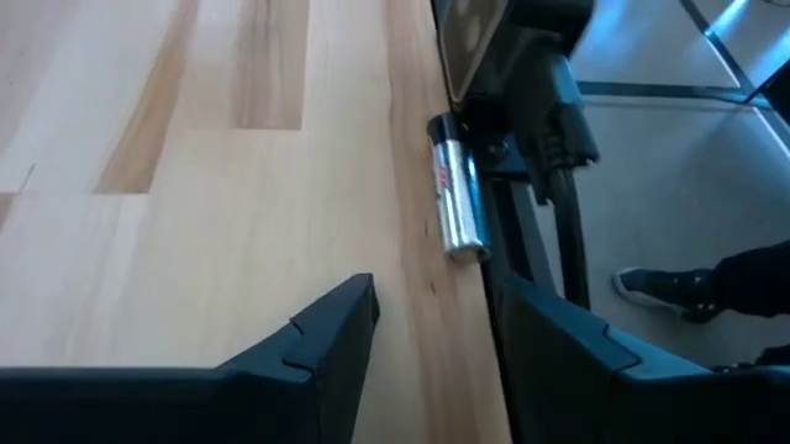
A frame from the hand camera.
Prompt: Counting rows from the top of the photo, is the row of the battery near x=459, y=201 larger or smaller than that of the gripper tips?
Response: Smaller.

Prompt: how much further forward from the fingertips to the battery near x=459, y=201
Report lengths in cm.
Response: About 1.1cm.

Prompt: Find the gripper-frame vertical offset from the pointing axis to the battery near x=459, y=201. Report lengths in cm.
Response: Up by 2.4cm.

